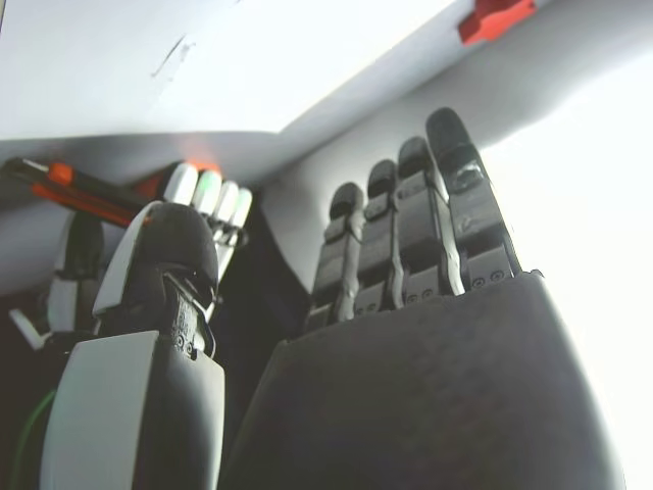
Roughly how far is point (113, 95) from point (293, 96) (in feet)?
0.403

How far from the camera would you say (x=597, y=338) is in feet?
1.211

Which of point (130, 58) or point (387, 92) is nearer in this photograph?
point (130, 58)

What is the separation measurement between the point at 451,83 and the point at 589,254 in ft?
0.752

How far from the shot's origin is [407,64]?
0.296 metres

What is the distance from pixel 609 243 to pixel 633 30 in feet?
0.613

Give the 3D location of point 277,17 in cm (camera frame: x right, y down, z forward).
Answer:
(-3.5, -11.7, 16.1)

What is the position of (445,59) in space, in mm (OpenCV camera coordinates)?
(93, -195, 325)

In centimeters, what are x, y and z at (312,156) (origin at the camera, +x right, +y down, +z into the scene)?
(-5.2, -14.8, 47.8)

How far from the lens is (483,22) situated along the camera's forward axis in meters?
0.242

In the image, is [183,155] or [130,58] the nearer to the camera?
[130,58]

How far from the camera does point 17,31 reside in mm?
110

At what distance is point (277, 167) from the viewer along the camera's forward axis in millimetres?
470

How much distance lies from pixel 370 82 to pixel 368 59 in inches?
2.27

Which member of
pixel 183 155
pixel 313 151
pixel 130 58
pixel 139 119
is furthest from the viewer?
pixel 313 151

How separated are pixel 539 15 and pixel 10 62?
1.243ft

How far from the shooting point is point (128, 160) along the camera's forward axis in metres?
0.254

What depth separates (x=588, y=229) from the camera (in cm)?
33.7

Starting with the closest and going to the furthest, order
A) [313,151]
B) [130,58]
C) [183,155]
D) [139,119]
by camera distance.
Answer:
[130,58] < [139,119] < [183,155] < [313,151]

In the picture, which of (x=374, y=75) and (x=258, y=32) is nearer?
(x=258, y=32)

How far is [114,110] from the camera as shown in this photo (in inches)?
7.14

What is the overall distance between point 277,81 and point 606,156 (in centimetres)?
30.0

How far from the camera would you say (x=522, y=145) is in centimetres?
34.0
